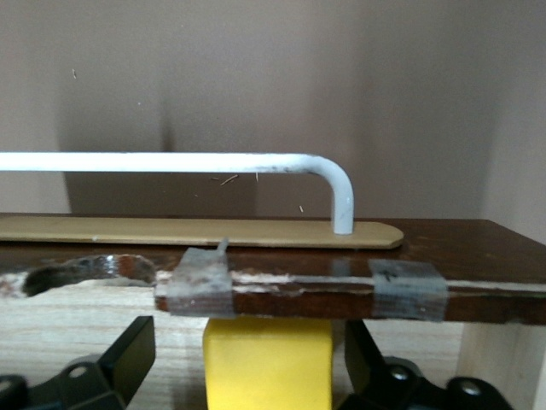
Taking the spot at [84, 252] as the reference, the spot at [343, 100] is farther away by 14.4 cm.
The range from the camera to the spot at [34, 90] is 27.3 cm.
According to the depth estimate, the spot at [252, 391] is 13.6 cm from the camera.
